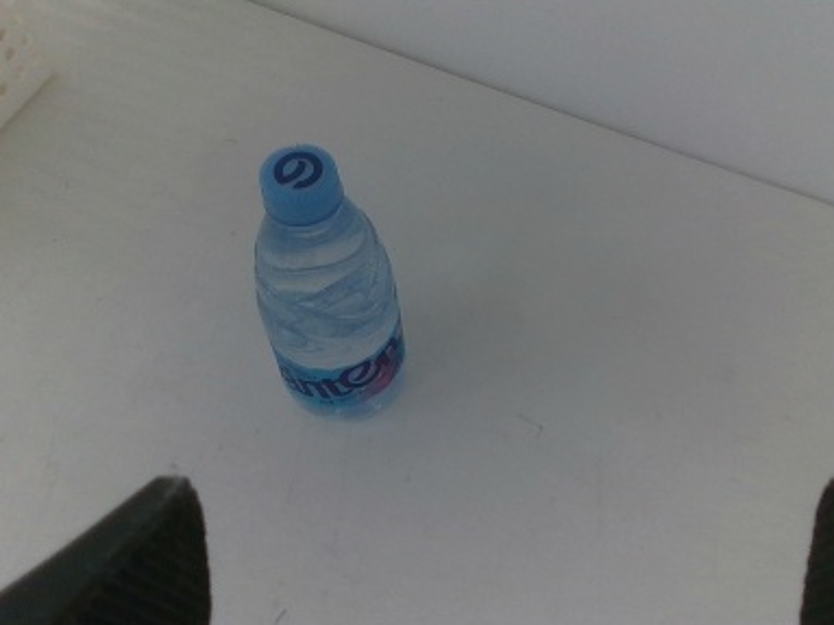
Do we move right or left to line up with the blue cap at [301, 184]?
Left
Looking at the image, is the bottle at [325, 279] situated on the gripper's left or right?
Left
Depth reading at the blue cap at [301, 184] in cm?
39.2 centimetres
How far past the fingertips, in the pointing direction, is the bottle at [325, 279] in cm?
30.0 centimetres
